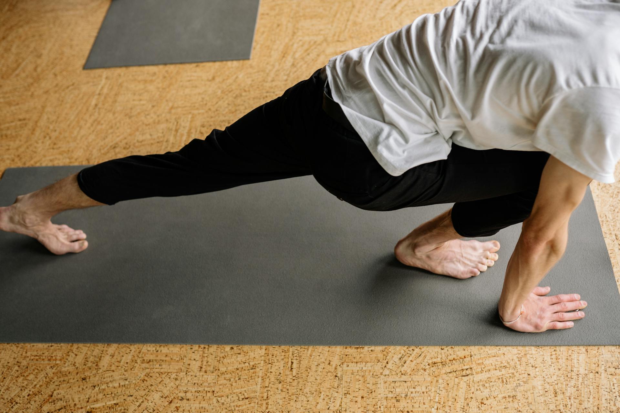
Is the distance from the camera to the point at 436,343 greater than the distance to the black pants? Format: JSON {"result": true}
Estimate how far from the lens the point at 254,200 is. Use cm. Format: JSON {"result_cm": 222}
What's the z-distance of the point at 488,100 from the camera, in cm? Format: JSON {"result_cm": 133}
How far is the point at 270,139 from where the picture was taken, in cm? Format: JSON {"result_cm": 163}
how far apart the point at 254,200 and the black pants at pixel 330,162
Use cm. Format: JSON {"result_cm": 75}
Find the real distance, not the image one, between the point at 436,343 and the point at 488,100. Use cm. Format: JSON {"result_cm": 74}
